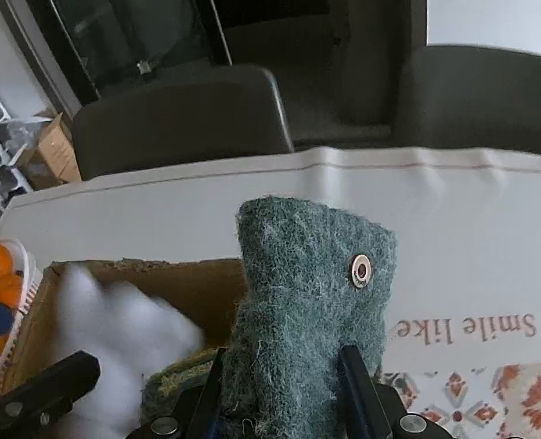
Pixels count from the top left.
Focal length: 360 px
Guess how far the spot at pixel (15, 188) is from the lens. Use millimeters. Along the camera's viewing axis, the spot at pixel (15, 188) is 1550 millimeters out.
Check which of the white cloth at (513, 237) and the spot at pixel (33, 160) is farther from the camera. Given the white cloth at (513, 237) and the spot at pixel (33, 160), the farther one from the lens is the spot at pixel (33, 160).
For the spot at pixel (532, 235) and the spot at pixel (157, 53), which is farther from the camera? Measured from the camera, the farther of the spot at pixel (532, 235) and the spot at pixel (157, 53) is the spot at pixel (157, 53).
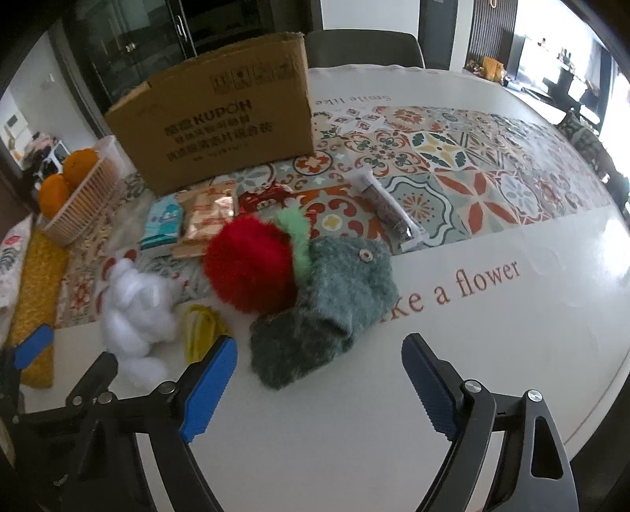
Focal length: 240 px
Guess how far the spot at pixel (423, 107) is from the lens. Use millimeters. Along the camera's viewing axis, the spot at pixel (423, 107) is 344 millimeters out.
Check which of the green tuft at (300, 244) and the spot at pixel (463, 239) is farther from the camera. Given the green tuft at (300, 244) and the spot at pixel (463, 239), the farther one from the lens is the spot at pixel (463, 239).
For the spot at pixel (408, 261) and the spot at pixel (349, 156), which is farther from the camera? Measured from the camera, the farther of the spot at pixel (408, 261) and the spot at pixel (349, 156) is the spot at pixel (349, 156).
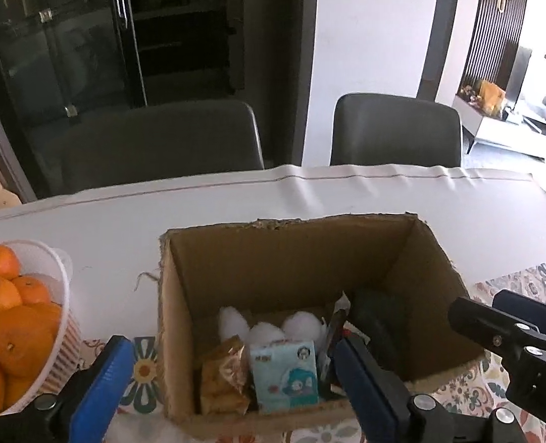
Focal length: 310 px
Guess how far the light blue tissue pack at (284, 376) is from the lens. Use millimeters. Along the camera's viewing axis, the light blue tissue pack at (284, 376) is 225 millimeters out.
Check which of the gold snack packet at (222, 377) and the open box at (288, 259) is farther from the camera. Given the gold snack packet at (222, 377) and the open box at (288, 259), the farther one from the lens is the open box.
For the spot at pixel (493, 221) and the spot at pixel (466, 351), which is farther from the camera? Measured from the camera, the farther of the spot at pixel (493, 221) and the spot at pixel (466, 351) is the spot at pixel (493, 221).
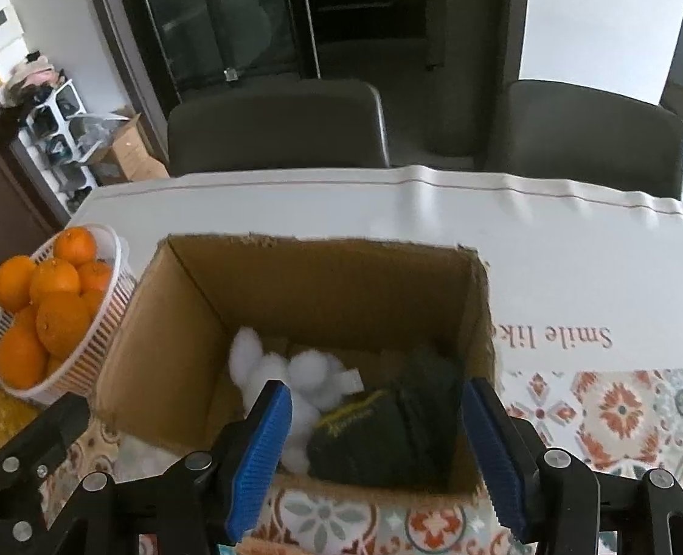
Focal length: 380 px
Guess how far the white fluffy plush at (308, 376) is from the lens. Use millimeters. Along the camera's viewing axis, the white fluffy plush at (308, 376) is 276 millimeters out.
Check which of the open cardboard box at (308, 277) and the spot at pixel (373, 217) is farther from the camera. Given the open cardboard box at (308, 277) and the spot at pixel (373, 217), the farther one from the lens is the spot at pixel (373, 217).
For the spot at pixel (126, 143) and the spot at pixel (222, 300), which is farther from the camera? Measured from the camera, the farther of the spot at pixel (126, 143) and the spot at pixel (222, 300) is the spot at pixel (126, 143).
